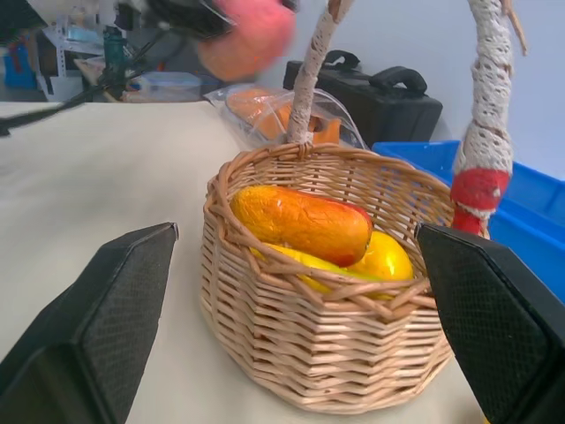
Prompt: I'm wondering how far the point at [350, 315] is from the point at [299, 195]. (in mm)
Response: ~112 millimetres

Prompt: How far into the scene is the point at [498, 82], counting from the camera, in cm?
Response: ~14.6 centimetres

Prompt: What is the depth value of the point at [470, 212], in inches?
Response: ~6.4 inches

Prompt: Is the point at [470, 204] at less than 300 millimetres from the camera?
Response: yes

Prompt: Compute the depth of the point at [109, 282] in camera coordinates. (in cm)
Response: ~6.3 centimetres

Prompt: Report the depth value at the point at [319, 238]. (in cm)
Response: ~23.7 centimetres

